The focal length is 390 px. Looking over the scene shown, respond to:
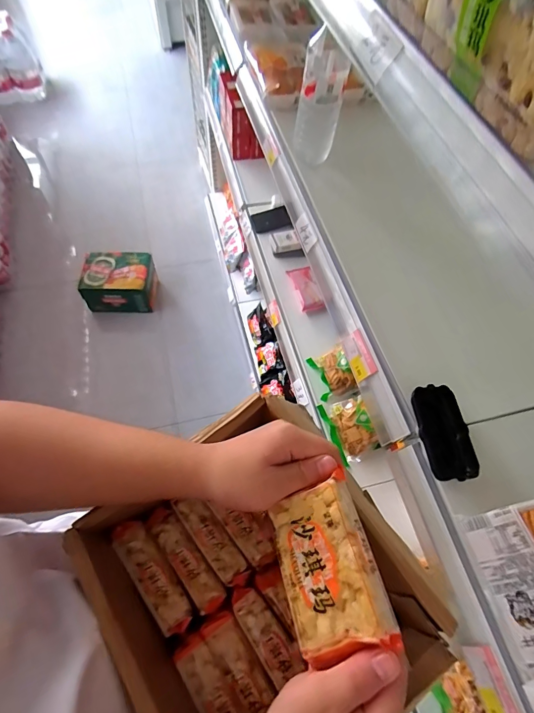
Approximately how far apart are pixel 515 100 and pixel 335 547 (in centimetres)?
32.6

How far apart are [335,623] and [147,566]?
21.8 centimetres

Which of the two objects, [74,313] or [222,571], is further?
[74,313]

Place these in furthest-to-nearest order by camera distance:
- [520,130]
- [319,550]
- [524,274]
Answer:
[524,274]
[319,550]
[520,130]

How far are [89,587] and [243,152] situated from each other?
1277mm

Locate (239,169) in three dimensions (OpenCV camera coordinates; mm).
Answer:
(-96, -638, 1325)

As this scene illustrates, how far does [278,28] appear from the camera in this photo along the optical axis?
868 mm

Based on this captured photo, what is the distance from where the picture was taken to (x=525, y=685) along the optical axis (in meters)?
0.350

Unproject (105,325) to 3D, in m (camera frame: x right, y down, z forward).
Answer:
(-0.760, -0.146, 1.826)

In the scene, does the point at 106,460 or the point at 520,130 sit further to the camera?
the point at 106,460

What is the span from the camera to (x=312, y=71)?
0.587m

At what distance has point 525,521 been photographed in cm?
37.2

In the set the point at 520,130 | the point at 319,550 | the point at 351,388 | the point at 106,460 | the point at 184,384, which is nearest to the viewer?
the point at 520,130

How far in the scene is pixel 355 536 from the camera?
0.974 ft

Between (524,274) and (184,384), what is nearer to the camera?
(524,274)

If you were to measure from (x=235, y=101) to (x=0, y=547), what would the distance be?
1233 mm

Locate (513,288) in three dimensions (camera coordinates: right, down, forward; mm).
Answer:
(467, -128, 733)

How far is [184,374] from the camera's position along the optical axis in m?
1.755

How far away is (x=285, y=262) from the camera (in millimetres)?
1083

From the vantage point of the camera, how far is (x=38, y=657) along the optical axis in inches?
11.12

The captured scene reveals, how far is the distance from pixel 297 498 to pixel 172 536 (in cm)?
19.3

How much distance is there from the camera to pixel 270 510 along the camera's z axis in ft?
1.089

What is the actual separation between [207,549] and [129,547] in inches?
3.26
